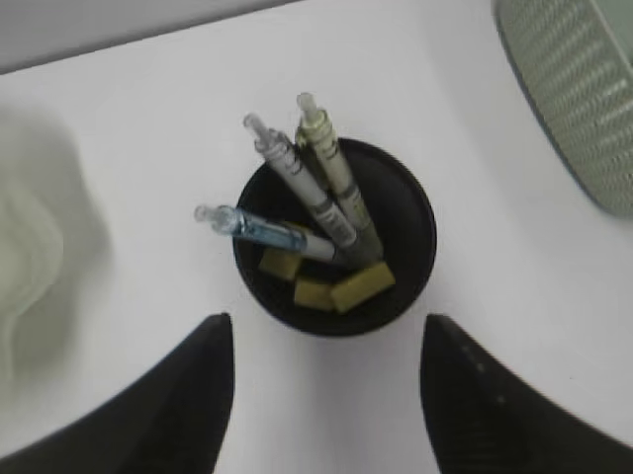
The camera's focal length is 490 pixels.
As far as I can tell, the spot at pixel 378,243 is 24.1 centimetres from the camera.
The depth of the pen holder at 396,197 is 21.7 centimetres.
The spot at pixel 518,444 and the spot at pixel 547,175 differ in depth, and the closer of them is the spot at pixel 518,444.
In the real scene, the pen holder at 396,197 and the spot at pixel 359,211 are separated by 1.8 centimetres, point to point.
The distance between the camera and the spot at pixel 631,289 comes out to 30.5 centimetres.
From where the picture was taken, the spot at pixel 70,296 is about 28.1 centimetres away.
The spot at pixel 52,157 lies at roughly 29.2 centimetres from the camera.
